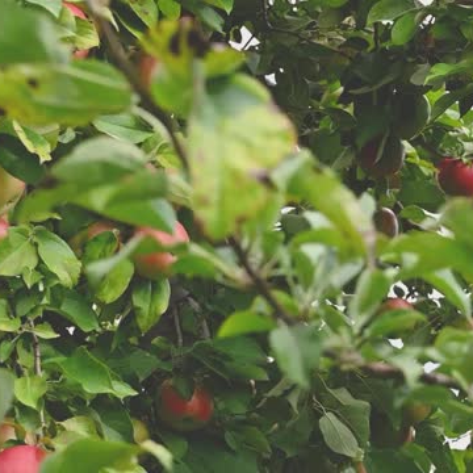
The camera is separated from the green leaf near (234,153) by 98.4cm.
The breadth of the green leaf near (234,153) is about 5.1cm.
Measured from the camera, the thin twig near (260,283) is 110.7cm away.
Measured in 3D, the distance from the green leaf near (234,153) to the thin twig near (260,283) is 14.1cm.
